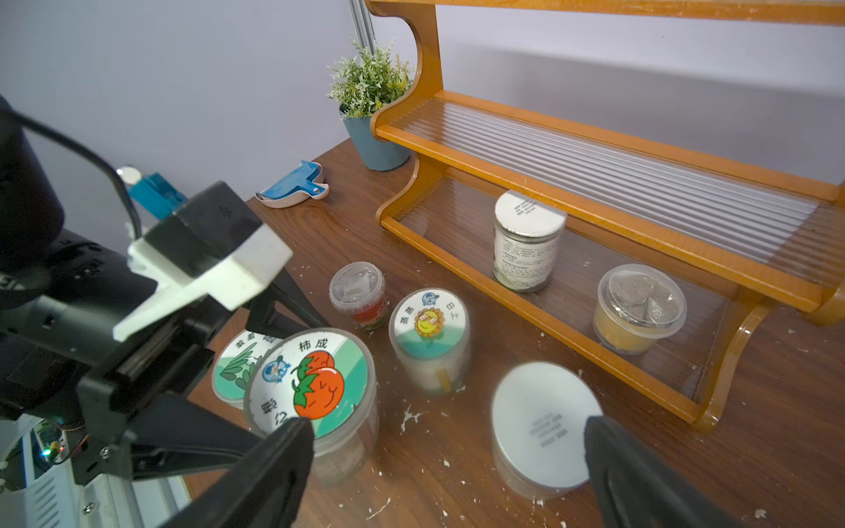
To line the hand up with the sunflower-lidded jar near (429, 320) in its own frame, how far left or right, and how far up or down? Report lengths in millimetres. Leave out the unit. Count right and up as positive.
-8, -100
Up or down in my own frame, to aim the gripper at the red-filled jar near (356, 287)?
down
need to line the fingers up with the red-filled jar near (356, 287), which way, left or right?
left
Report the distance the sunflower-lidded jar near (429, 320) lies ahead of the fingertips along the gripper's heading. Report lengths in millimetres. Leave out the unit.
194
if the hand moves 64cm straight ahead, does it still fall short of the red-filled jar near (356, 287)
no
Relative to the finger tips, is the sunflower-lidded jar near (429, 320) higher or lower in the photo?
higher
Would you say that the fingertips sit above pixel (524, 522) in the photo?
yes
